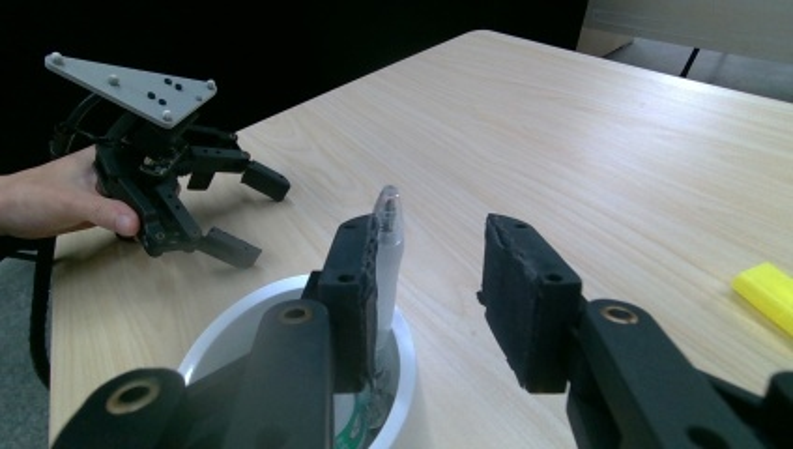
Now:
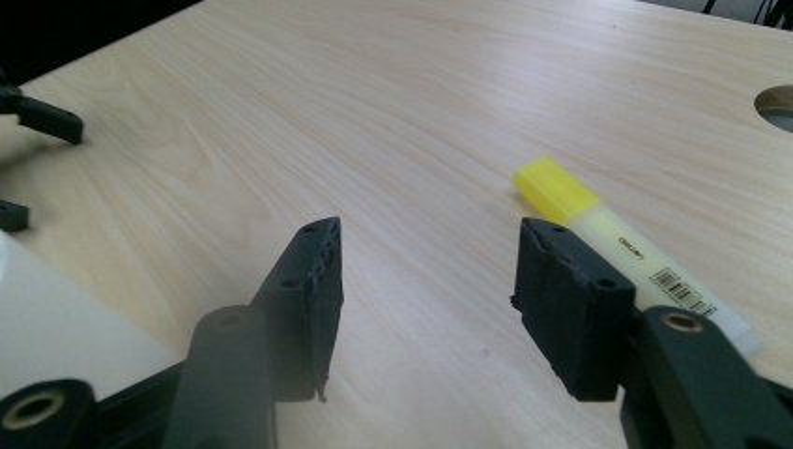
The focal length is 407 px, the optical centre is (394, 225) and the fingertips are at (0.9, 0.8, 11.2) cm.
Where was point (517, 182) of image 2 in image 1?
[736, 284]
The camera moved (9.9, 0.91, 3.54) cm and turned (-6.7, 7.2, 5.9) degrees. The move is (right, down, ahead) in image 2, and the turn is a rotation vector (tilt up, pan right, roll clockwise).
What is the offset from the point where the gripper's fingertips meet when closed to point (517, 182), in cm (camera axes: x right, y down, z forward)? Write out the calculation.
Match in image 1: (736, 284)
Lens distortion: small
Corrected for the turn = (736, 284) rotated by (6.7, -7.2, -5.9) degrees = (657, 203)
Shift in x = 657 - 517 = 140 px
Pixels from centre = 657 - 394 = 263 px
Depth = (focal length × move right - pixels from centre × move ahead) / shift = (407 × 9.9 - 263 × 3.54) / 140 = (4029.3 - 931.02) / 140 = 3098.28 / 140 = 22.1 cm
Right of the camera = (x - centre x) × depth / focal length = (517 - 394) × 22.1 / 407 = 6.7 cm
Down from the camera = (y - centre y) × depth / focal length = (182 - 225) × 22.1 / 407 = -2.3 cm
From the fingertips = (right, down, depth) - fingertips = (6.7, -2.3, 22.1) - (0.9, 0.8, 11.2) = (5.8, -3.1, 10.9) cm
Would closing now pinch that exact spot? no
